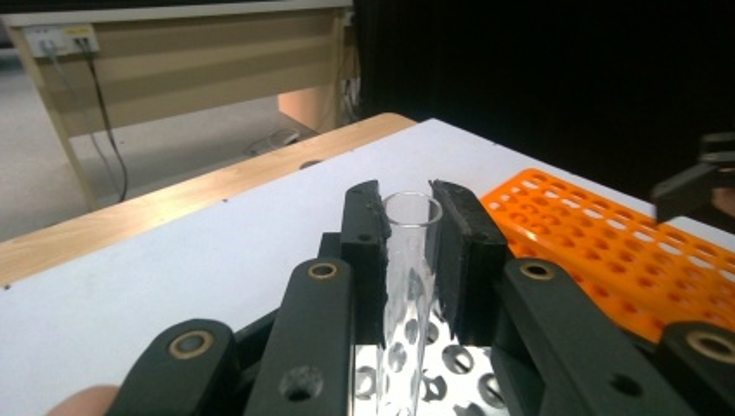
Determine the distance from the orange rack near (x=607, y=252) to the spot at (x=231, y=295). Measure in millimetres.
Roughly 327 millimeters in a straight line.

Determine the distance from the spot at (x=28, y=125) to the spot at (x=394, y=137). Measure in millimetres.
Roughly 2422 millimeters in a straight line.

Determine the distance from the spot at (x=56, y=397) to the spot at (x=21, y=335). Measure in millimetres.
Roughly 72 millimeters in a straight line.

